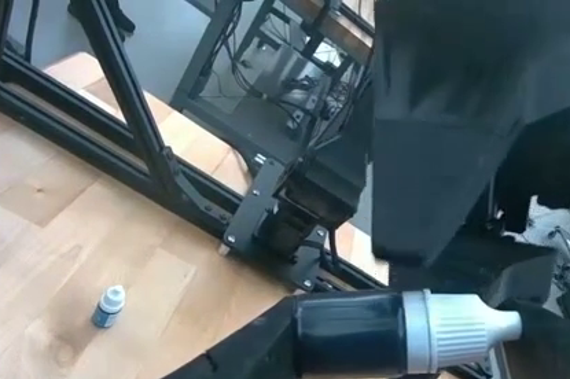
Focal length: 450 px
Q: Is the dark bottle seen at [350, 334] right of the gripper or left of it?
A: left
